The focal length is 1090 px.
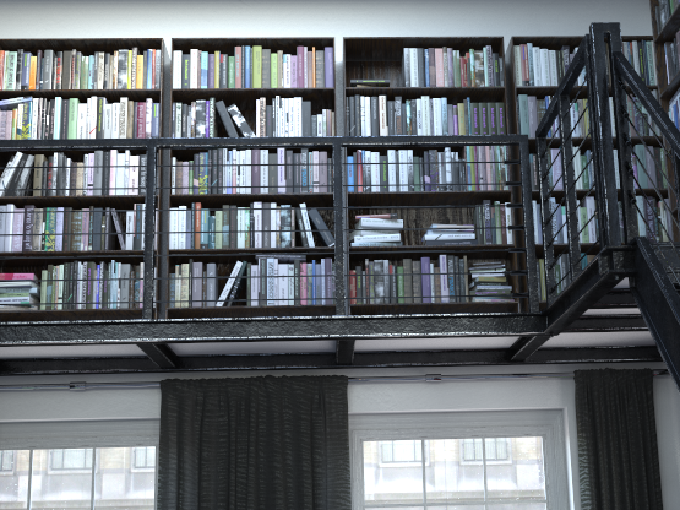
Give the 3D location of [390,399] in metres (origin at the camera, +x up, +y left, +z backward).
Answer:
(-0.74, -0.26, -5.57)

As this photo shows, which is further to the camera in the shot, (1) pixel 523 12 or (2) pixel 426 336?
(1) pixel 523 12

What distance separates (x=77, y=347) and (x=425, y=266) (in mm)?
1742

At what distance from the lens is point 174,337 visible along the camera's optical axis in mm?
4700

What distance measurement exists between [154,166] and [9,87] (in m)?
1.28

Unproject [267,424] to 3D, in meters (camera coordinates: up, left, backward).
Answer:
(-0.85, 0.36, -5.43)

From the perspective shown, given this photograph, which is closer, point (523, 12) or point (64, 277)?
point (64, 277)

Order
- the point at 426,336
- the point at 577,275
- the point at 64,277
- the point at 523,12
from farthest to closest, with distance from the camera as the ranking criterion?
the point at 523,12
the point at 64,277
the point at 426,336
the point at 577,275

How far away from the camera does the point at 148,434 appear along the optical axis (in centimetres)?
564

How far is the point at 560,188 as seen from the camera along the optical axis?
220 inches

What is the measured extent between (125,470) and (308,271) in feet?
4.57

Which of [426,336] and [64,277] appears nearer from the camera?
[426,336]

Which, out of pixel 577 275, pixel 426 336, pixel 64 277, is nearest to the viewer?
pixel 577 275

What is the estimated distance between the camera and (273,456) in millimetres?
5372

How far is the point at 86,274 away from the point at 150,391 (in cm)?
68

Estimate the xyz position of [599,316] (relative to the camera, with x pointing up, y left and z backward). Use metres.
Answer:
(-0.27, -1.14, -4.71)

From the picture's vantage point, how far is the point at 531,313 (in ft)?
15.4

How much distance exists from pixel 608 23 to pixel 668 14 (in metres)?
1.35

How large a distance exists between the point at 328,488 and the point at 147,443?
99cm

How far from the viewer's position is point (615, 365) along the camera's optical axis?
562cm

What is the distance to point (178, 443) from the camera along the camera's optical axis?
17.7 feet

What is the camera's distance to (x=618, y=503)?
5330mm

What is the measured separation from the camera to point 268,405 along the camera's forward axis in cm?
546
